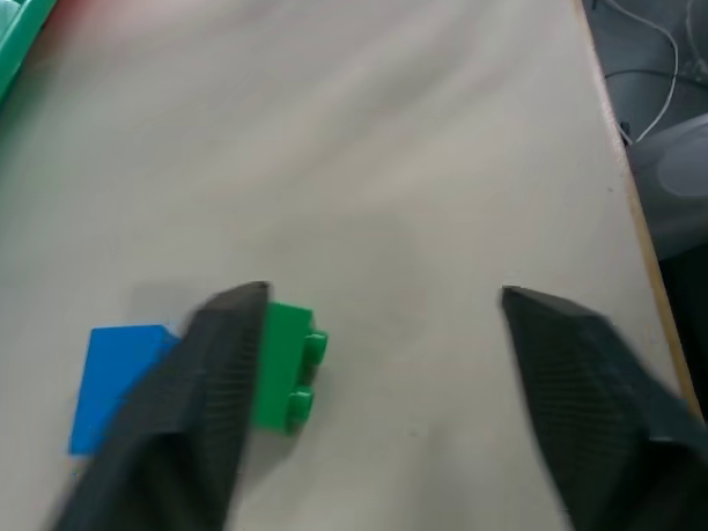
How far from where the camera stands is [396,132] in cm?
17.5

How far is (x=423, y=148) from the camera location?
17.1 centimetres

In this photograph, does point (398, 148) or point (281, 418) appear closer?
point (281, 418)

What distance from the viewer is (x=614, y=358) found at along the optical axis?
0.222ft

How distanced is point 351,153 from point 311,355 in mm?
83

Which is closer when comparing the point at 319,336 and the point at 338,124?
the point at 319,336

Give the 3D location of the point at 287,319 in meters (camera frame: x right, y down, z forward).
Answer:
(-0.017, 0.014, 0.118)

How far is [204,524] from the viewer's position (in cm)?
6.8

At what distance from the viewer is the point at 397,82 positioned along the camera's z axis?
183mm

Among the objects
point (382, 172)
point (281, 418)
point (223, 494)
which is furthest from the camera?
point (382, 172)

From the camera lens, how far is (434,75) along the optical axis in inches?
7.23

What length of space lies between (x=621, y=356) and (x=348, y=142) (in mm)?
130

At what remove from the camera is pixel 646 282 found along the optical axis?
0.458 feet

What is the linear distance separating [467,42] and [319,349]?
145mm

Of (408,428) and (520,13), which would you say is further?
(520,13)

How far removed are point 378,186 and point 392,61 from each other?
6.0cm

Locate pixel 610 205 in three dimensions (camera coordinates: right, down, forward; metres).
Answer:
(0.090, -0.021, 0.159)

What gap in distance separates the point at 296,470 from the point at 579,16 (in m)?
0.211

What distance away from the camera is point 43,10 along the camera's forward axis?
0.635ft

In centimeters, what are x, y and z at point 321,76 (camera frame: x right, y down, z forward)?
(-1.4, -7.8, 18.8)

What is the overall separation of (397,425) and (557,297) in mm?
54

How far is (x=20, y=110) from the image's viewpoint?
0.194 meters

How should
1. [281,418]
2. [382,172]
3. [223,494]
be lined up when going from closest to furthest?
1. [223,494]
2. [281,418]
3. [382,172]
